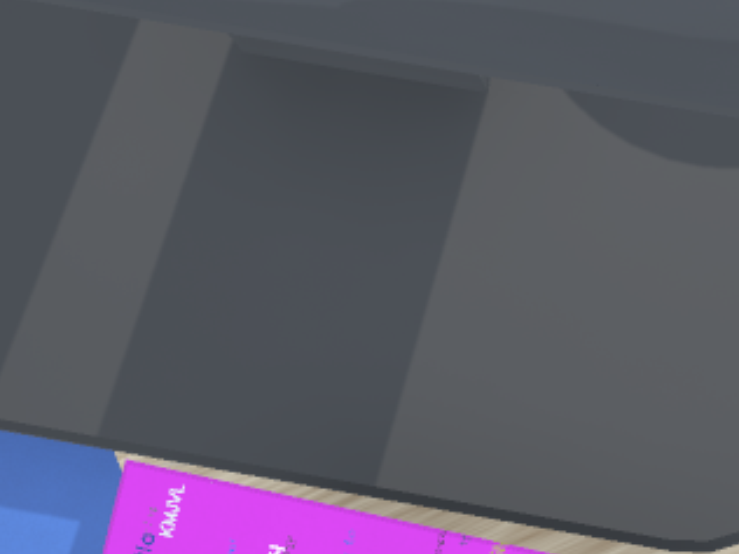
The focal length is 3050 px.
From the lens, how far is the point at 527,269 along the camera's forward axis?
65.7 centimetres

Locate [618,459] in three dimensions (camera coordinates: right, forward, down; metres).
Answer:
(0.053, 0.648, 0.039)

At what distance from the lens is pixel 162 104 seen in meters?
0.675

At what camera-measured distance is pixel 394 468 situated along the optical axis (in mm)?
655

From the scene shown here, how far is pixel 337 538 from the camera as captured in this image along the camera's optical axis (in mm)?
497

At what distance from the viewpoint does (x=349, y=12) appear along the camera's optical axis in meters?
0.561

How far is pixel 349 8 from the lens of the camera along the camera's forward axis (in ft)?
1.827

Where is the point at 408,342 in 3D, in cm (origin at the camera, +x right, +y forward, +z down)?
(0.8, 65.9, 1.4)

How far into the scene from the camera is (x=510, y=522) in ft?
2.156

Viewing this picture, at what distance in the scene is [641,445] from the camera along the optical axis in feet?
2.126

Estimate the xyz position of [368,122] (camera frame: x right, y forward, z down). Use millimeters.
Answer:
(0, 667, -34)

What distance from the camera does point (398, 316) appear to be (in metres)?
0.660
